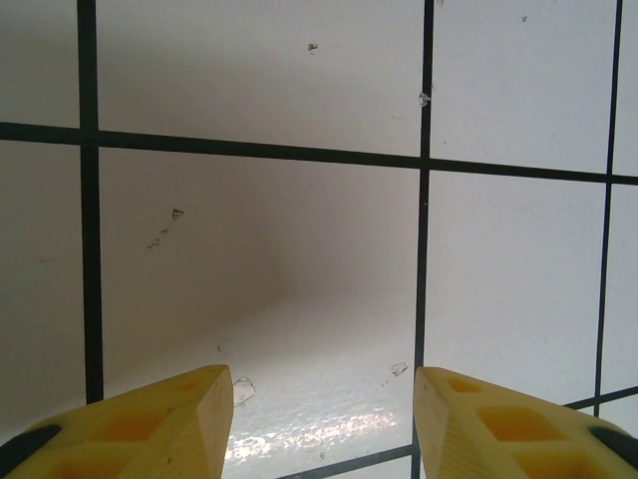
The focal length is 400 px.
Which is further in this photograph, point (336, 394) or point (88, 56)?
point (336, 394)

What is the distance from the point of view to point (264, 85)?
0.363ft

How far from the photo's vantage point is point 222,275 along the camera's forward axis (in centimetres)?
10.9

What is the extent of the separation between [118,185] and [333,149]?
0.06 meters

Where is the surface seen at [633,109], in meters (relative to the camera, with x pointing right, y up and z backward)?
(0.141, 0.059, -0.175)

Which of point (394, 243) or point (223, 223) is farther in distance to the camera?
point (394, 243)

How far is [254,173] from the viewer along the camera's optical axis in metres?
0.11

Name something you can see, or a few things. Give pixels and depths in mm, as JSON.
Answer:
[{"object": "table", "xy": [248, 249], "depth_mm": 112}]

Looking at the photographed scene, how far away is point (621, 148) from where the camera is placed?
0.17 meters

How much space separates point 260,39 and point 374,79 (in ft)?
0.12

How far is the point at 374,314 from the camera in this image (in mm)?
129

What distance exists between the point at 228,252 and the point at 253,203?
16mm

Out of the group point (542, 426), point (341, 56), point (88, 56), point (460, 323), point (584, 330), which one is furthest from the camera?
point (584, 330)

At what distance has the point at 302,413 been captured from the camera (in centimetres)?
12.1

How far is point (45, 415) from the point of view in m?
0.10

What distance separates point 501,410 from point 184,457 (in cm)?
5.6

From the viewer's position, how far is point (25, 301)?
0.302 ft

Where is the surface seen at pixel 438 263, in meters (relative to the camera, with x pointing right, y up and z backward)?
(0.042, -0.008, -0.138)
